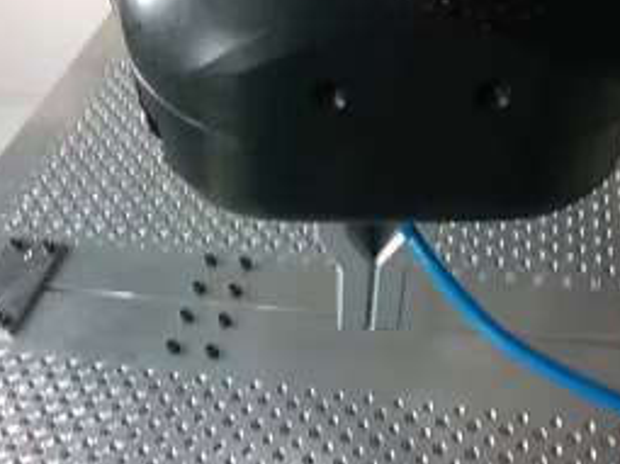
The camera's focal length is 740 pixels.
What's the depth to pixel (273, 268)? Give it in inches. 23.1 inches
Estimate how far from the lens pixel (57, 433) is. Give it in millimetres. 494 millimetres
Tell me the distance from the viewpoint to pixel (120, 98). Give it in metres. 0.792 metres
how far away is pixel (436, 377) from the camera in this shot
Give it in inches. 19.5 inches
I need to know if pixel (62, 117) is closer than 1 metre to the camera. Yes
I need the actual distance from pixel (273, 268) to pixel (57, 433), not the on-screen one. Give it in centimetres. 20.0 centimetres
